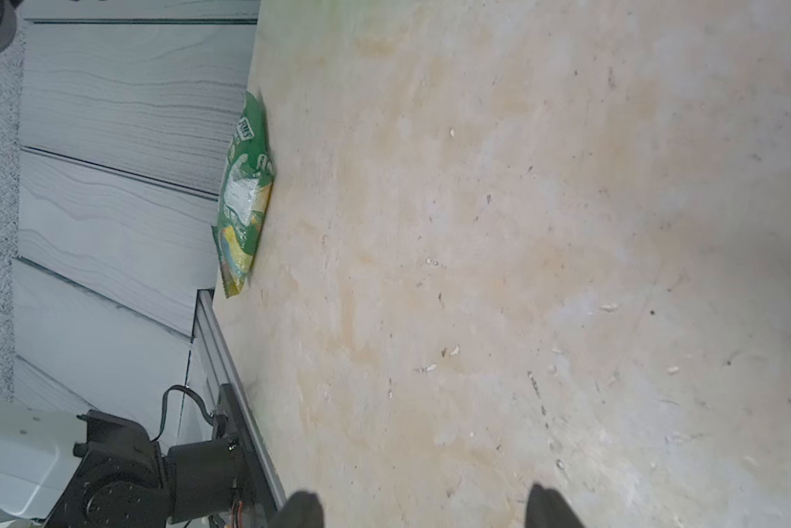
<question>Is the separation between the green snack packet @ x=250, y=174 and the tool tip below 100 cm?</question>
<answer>Yes.</answer>
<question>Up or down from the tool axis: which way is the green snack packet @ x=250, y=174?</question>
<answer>Down.</answer>
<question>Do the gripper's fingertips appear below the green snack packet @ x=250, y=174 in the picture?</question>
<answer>Yes.</answer>
